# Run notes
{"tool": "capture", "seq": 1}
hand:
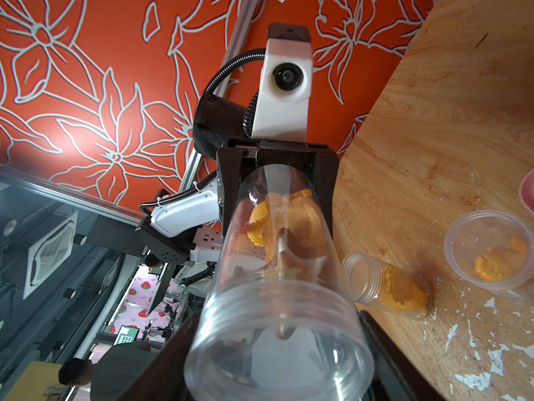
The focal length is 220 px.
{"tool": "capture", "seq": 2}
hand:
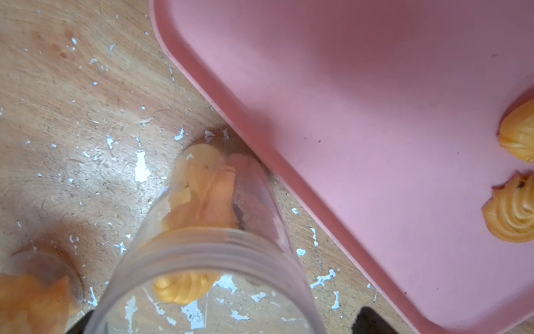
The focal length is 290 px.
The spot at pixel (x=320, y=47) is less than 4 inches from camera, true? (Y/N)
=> N.
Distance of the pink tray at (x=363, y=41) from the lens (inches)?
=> 6.6 inches.
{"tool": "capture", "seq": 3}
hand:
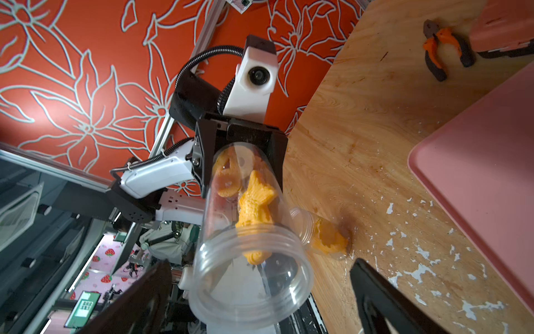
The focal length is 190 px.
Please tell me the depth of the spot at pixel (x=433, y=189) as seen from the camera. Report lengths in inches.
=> 11.2 inches.
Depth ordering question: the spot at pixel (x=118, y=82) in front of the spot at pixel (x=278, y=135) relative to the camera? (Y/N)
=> N.
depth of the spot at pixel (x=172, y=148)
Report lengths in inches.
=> 14.9 inches.
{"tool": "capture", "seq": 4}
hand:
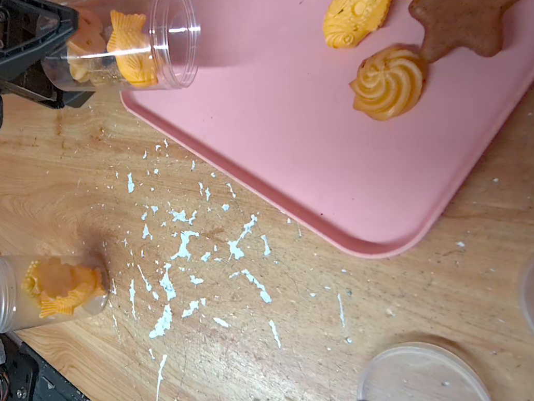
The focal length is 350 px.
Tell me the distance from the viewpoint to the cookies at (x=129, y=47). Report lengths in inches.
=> 10.2 inches.
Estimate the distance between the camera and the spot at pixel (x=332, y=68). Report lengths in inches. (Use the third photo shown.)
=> 26.6 inches.
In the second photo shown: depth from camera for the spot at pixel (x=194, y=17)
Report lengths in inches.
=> 6.0 inches.
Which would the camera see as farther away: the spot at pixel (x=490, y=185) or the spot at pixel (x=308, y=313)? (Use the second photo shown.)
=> The spot at pixel (x=490, y=185).
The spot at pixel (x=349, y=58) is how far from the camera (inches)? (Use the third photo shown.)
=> 24.0 inches.
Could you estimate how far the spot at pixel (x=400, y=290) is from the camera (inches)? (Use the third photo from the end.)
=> 8.7 inches.
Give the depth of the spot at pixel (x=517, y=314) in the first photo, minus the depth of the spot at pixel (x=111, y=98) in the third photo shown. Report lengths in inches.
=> -15.0 inches.
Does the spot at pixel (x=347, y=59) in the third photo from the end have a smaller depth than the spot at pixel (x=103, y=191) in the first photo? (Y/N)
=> Y.
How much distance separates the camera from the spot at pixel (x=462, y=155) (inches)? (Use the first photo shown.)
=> 13.7 inches.
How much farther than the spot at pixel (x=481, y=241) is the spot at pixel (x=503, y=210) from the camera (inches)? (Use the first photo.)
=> 2.6 inches.
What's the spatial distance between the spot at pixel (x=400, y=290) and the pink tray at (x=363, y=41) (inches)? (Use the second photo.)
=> 6.3 inches.
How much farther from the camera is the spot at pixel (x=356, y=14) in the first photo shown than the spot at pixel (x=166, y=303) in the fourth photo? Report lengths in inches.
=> 10.6 inches.
